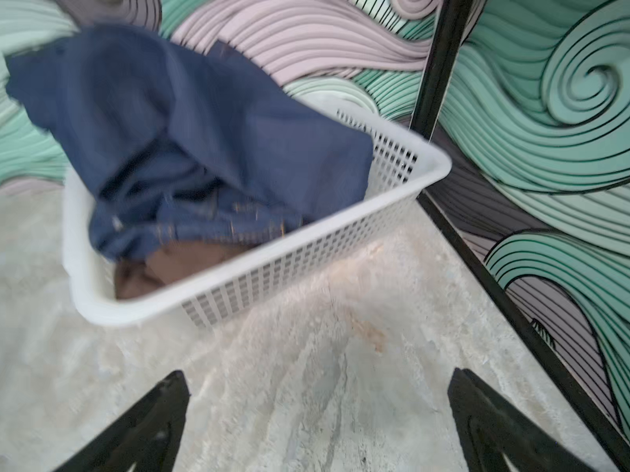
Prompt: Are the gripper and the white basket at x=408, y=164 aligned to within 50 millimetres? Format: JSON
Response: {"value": false}

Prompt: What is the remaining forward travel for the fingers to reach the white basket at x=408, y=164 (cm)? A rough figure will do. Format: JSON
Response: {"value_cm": 26}

